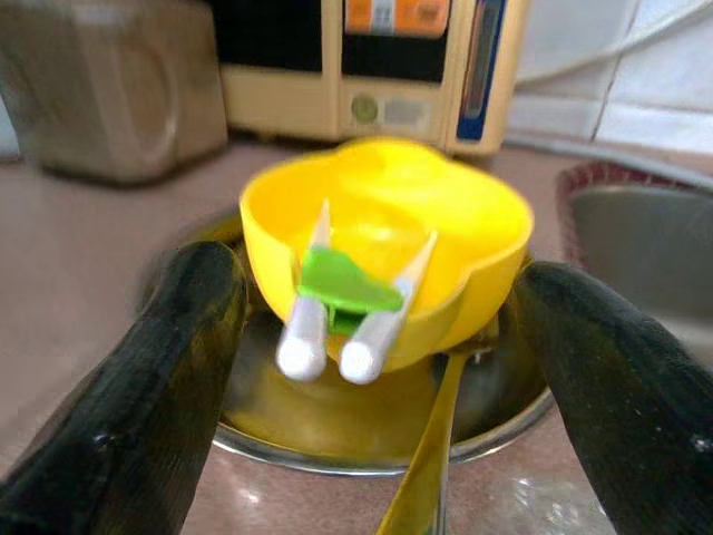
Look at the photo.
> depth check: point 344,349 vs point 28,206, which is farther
point 28,206
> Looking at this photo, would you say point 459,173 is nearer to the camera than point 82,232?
yes
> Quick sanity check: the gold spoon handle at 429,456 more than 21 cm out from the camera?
no
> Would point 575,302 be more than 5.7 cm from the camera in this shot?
yes
